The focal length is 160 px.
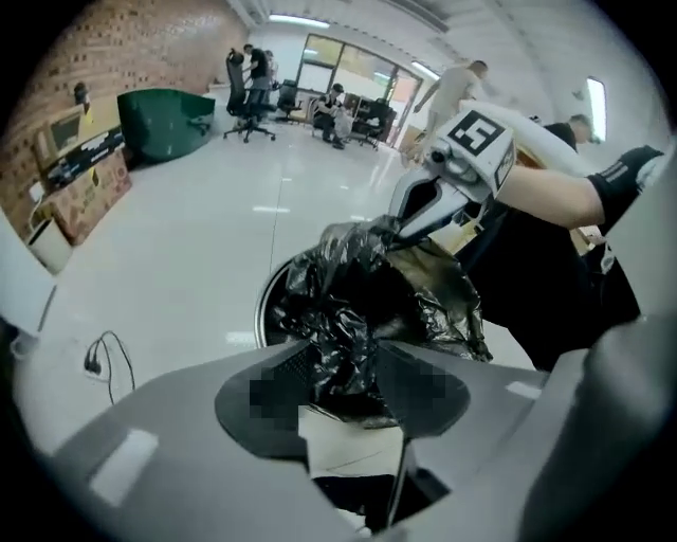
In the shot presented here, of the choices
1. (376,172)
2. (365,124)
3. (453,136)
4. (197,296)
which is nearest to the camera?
(453,136)

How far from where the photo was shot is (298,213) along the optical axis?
813 millimetres

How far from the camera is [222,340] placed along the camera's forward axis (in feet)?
1.194

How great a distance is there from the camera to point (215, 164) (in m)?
0.964

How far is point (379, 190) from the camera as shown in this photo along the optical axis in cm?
138.4

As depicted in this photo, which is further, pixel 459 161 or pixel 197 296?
pixel 197 296

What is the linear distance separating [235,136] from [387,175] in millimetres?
2176

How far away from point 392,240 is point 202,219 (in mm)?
841

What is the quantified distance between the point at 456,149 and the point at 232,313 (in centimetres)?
60.7

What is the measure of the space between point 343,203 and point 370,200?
0.283 metres

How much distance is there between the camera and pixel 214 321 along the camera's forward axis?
38.5 cm

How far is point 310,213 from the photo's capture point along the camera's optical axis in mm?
839

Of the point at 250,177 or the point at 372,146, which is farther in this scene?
the point at 372,146

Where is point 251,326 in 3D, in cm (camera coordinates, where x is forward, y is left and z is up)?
(41.5, 26.0, -17.7)

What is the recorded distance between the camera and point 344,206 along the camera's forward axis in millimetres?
980

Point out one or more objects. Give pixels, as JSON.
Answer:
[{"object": "bag", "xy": [359, 297]}]

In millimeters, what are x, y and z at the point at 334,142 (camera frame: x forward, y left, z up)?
(2174, 90, 1967)

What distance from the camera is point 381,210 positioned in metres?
1.113
